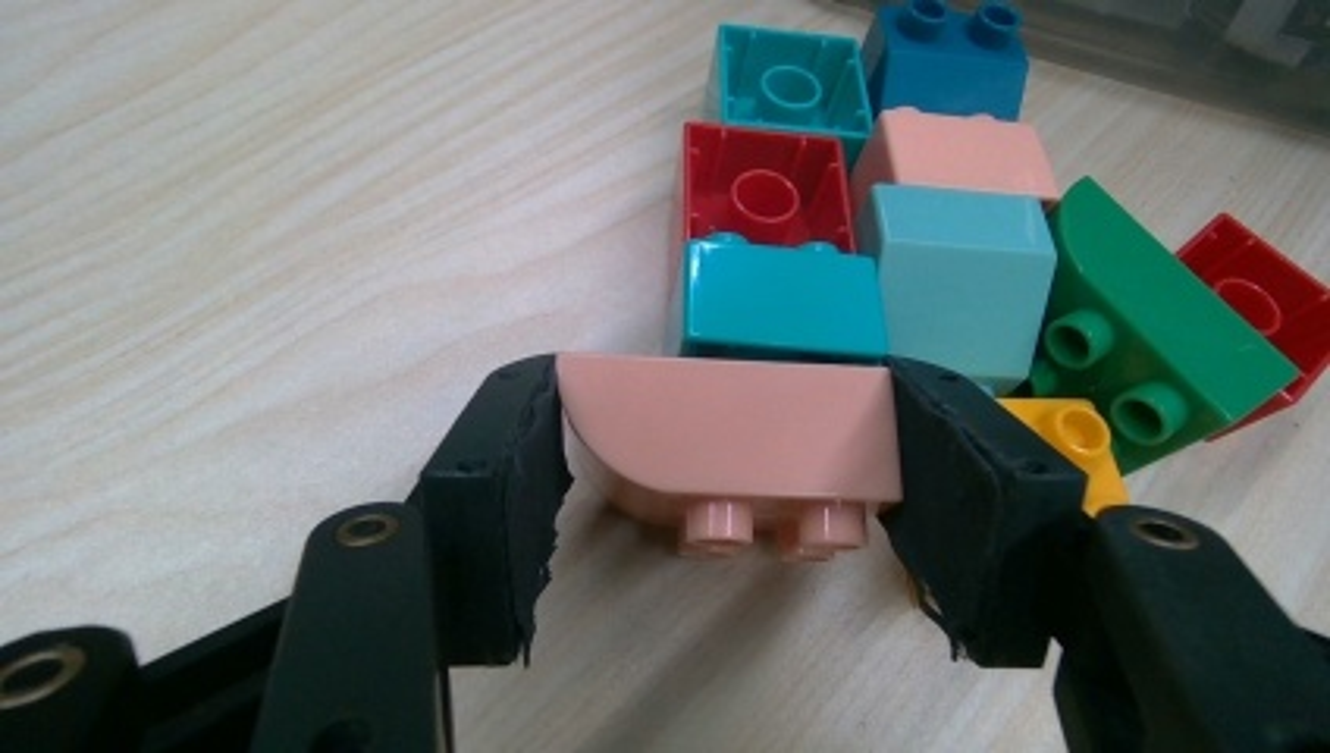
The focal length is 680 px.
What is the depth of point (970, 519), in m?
0.071
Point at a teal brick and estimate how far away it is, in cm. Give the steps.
Position in the image: (779, 296)
Endpoints: (681, 294), (881, 304)
Size in the image = sqrt((881 - 681)^2 + (304 - 294)^2) = 200 px
Actual size ≈ 2.8 cm
Distance = focal length * actual size / size in the image = 680 * 2.8 / 200 = 9.5 cm
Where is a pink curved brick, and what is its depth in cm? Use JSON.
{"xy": [729, 431], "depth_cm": 8.5}
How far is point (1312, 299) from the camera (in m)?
0.132
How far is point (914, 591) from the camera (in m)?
0.118
